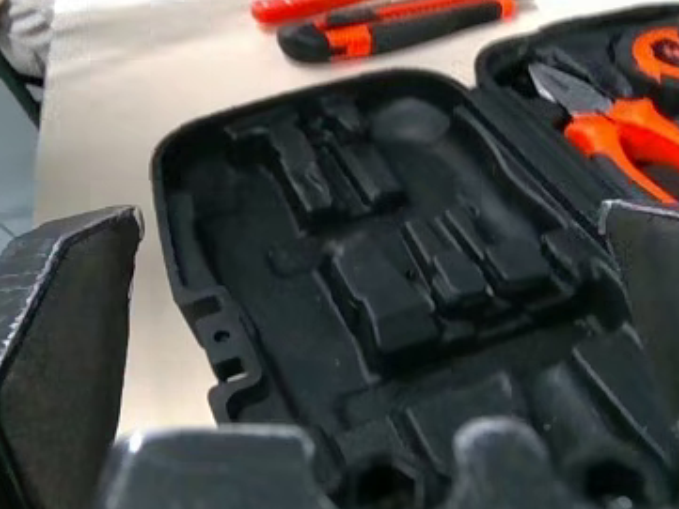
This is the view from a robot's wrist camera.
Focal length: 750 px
Relative to the camera, the point at column 192, row 246 sits at a depth of 10.6 inches.
Relative to the camera, the point at column 228, row 27 sits at a depth of 17.3 inches.
Relative to the camera, the point at column 59, row 237 sits at a depth of 3.0 inches.
